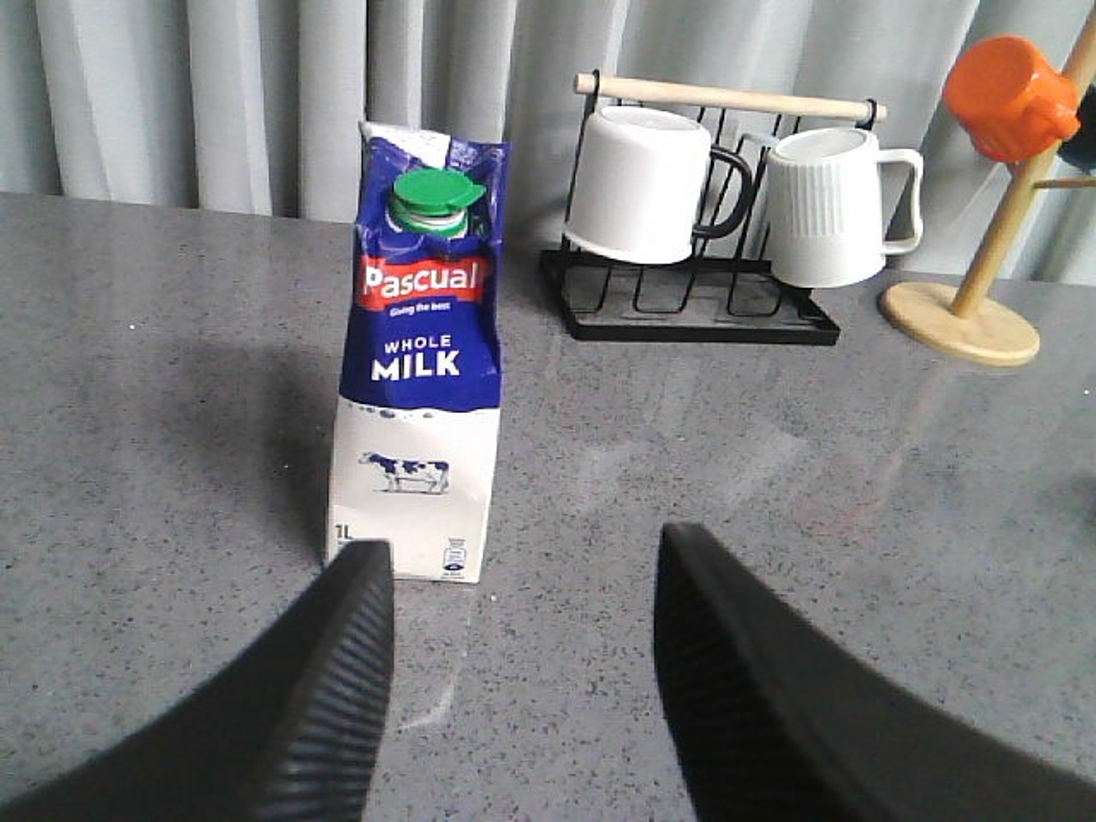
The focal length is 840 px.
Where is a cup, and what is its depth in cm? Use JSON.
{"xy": [644, 158], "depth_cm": 54.8}
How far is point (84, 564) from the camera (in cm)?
38.6
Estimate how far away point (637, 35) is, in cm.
72.0
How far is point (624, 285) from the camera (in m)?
0.712
